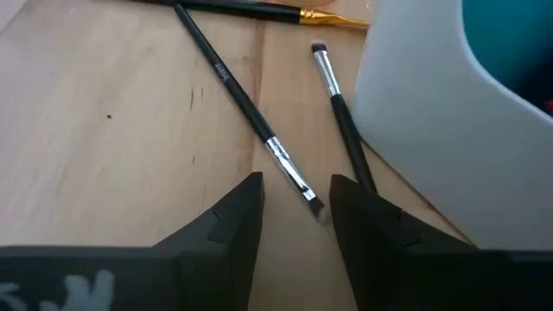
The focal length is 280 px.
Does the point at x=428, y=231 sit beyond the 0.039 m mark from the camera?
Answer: Yes
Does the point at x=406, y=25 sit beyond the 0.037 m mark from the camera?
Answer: Yes
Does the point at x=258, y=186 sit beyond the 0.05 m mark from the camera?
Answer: Yes
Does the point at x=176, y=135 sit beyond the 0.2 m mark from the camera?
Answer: No
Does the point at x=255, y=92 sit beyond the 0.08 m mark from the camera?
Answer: Yes
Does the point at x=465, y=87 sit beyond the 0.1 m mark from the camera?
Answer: No
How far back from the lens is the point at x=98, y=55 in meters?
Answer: Roughly 0.140 m
